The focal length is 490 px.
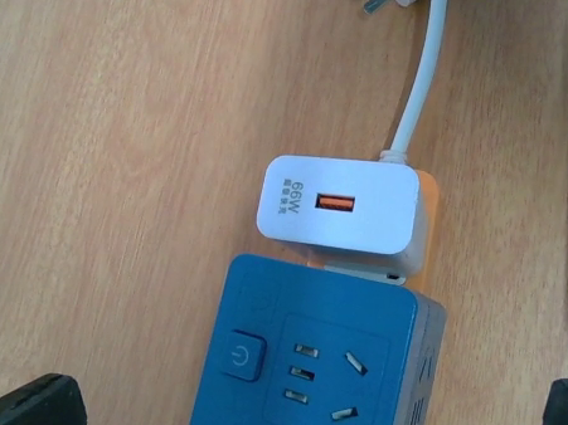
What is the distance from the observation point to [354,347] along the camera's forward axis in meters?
0.130

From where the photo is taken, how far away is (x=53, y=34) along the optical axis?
335 mm

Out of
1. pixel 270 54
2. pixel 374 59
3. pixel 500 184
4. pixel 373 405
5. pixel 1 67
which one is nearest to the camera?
pixel 373 405

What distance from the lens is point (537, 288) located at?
199 mm

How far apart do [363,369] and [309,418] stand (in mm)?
20

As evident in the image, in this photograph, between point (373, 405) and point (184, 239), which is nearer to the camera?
point (373, 405)

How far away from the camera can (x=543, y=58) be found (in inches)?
8.66

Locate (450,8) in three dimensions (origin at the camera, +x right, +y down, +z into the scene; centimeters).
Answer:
(8.2, -10.1, 24.1)

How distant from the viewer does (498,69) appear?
0.742 feet

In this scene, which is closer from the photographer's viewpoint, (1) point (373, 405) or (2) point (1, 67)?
(1) point (373, 405)

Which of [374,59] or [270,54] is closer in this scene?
[374,59]

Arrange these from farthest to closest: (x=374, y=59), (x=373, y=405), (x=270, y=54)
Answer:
(x=270, y=54) → (x=374, y=59) → (x=373, y=405)

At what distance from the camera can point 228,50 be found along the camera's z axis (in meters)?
0.282

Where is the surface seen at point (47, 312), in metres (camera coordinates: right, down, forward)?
(-0.135, 0.057, 0.286)

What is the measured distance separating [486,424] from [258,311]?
0.390ft

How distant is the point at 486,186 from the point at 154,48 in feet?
0.680

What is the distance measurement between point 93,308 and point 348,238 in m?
0.183

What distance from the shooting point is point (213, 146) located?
0.271 m

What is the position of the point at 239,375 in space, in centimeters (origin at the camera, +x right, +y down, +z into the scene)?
(-1.2, 4.7, 14.0)

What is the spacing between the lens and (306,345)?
135 mm

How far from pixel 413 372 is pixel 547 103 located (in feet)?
0.484

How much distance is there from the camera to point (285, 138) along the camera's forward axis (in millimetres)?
257

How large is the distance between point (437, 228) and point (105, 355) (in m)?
0.185
